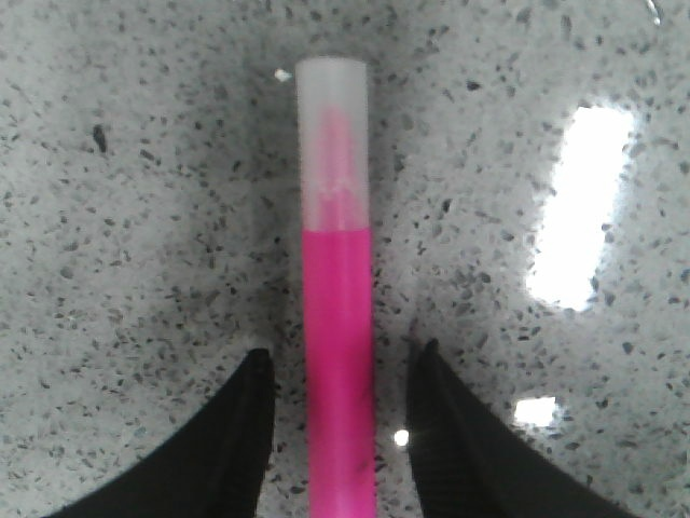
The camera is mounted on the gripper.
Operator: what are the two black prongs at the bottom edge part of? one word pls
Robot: Gripper
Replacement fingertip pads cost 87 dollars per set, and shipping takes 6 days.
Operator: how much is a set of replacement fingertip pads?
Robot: A set costs 87 dollars.
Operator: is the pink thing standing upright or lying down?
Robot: Lying down
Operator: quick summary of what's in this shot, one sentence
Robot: A bright pink pen-like stick with a translucent end is on a grey speckled surface, with two black gripper fingers on either side of its lower part.
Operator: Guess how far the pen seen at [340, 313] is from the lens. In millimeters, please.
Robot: 115
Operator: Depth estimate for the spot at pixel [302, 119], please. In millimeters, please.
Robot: 115
